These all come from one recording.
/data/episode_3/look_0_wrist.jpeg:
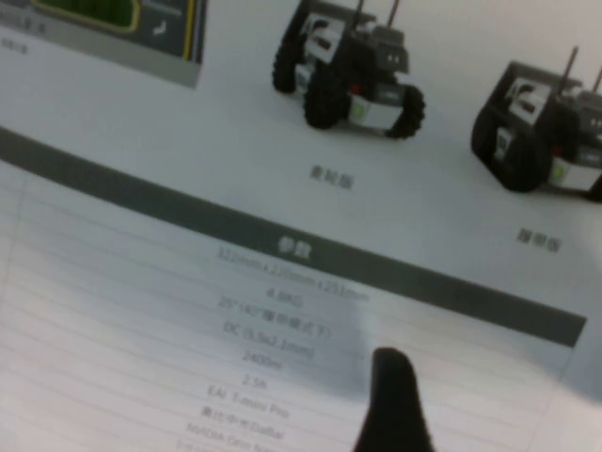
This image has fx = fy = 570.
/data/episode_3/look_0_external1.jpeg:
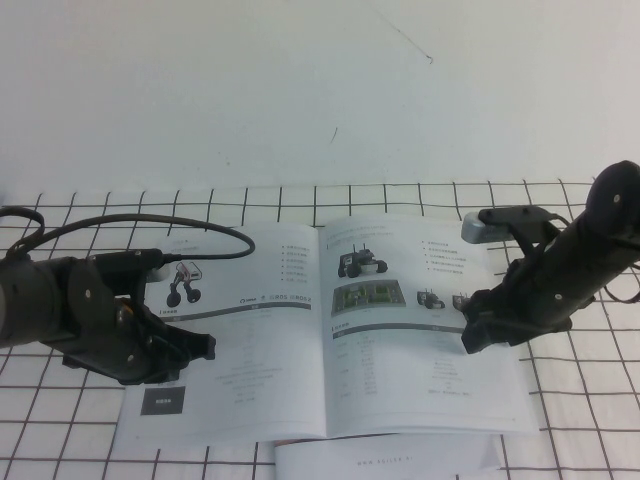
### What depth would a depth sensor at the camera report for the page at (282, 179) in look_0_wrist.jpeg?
Approx. 12.3 centimetres.

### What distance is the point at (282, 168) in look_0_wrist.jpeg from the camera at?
Approx. 12.3 centimetres.

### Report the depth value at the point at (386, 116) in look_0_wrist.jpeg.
Approx. 11.8 centimetres.

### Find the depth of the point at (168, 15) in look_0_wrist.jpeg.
Approx. 12.2 centimetres.

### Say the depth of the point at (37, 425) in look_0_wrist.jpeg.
Approx. 14.2 centimetres.

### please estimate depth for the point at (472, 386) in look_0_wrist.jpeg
Approx. 12.8 centimetres.

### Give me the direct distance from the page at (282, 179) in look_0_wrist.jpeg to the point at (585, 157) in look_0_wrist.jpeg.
Approx. 6.2 centimetres.

